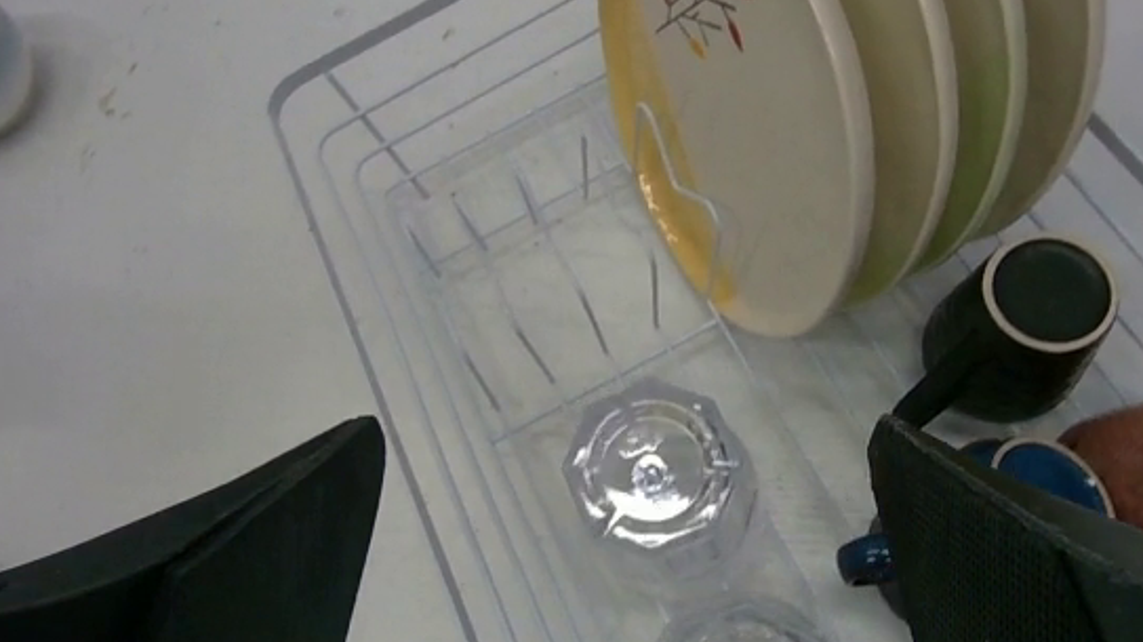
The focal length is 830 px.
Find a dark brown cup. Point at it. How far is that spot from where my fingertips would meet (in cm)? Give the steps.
Where the fingertips would meet: at (619, 411), depth ≈ 14.9 cm
Dark brown cup: at (1015, 335), depth ≈ 31.2 cm
Forward = object depth - fingertip depth = 31.2 - 14.9 = 16.3 cm
Right of the fingertips ≈ 14.8 cm
Down from the fingertips ≈ -0.9 cm
Distance = √(forward² + right² + down²) = √(16.3² + 14.8² + (-0.9)²) = 22.0 cm
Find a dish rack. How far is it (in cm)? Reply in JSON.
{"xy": [510, 287], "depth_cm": 47.3}
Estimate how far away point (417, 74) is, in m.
0.544
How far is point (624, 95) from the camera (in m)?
0.441
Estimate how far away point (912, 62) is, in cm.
27.7
